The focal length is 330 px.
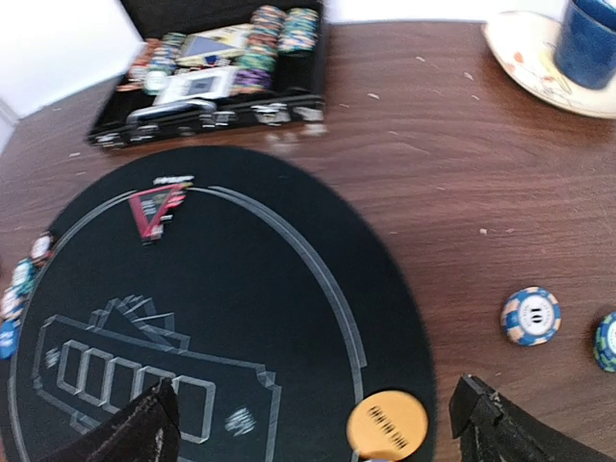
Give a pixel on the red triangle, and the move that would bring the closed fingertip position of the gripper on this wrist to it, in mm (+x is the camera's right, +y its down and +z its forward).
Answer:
[154,207], offset (-150, -74, 189)

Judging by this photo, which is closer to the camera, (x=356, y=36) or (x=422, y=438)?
(x=422, y=438)

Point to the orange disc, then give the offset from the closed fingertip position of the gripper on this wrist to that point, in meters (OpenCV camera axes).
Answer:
[387,423], offset (0.045, 0.069, 0.086)

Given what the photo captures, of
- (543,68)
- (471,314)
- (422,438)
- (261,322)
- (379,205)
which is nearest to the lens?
(422,438)

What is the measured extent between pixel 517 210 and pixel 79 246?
430mm

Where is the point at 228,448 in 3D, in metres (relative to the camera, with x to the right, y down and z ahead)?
(-0.060, 0.155, 0.190)

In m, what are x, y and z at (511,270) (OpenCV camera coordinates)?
(0.147, 0.031, 0.211)

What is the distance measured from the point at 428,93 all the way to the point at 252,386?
0.31 metres

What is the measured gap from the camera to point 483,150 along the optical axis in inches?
10.22

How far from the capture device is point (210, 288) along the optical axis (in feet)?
0.81

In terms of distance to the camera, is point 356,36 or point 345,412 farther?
point 356,36

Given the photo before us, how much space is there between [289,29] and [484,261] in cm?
32.0

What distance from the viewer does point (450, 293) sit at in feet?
0.70

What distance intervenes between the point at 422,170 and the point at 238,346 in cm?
20.2

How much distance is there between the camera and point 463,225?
0.23m

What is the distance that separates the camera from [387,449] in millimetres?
170

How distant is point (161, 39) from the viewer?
39.9cm

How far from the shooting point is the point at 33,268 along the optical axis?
11.37 inches

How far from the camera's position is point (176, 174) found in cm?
30.8
